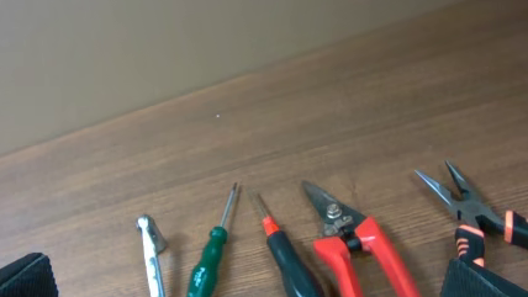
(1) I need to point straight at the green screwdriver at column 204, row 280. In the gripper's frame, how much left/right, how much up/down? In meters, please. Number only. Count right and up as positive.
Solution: [-0.034, -0.157]
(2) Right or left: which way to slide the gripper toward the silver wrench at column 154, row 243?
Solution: left
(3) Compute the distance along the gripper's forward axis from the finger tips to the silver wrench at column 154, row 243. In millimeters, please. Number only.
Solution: 208
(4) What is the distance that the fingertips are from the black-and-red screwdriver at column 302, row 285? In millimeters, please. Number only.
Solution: 190
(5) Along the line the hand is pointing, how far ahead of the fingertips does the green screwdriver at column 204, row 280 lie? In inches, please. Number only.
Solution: 6.0
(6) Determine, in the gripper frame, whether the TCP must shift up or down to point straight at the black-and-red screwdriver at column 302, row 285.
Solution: down
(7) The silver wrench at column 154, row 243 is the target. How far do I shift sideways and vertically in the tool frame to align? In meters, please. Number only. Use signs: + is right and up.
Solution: [-0.084, -0.168]
